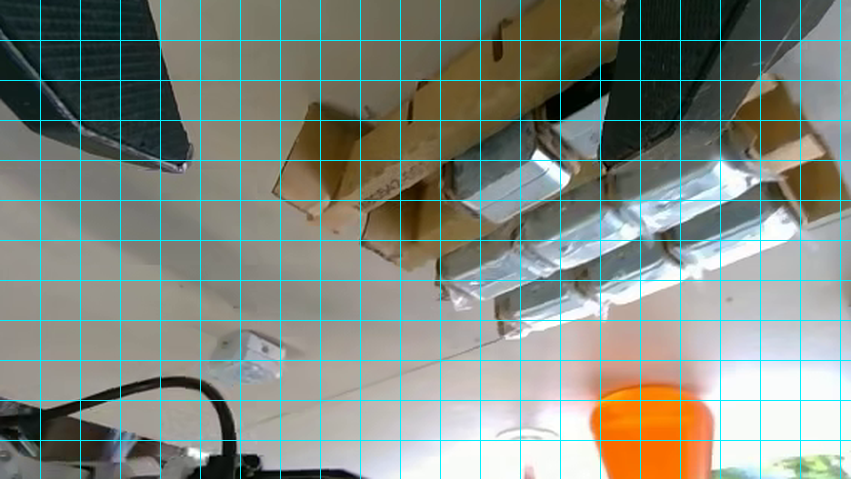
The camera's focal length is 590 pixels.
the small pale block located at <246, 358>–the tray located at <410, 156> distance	27.5 centimetres.
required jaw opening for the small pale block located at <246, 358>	5.3 centimetres.
